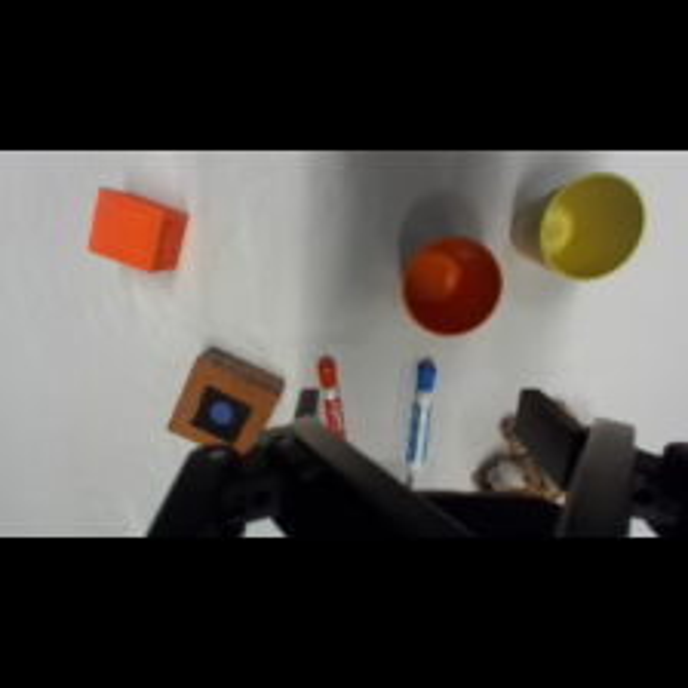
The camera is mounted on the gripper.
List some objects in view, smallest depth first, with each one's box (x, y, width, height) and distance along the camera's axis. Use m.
1. orange block: [89, 190, 98, 83]; 0.315 m
2. yellow cup: [513, 172, 132, 111]; 0.340 m
3. orange cup: [402, 237, 102, 101]; 0.368 m
4. brown wooden block: [169, 347, 117, 105]; 0.370 m
5. blue marker: [408, 359, 28, 129]; 0.385 m
6. red marker: [319, 356, 28, 83]; 0.388 m
7. brown rope: [473, 405, 101, 99]; 0.392 m

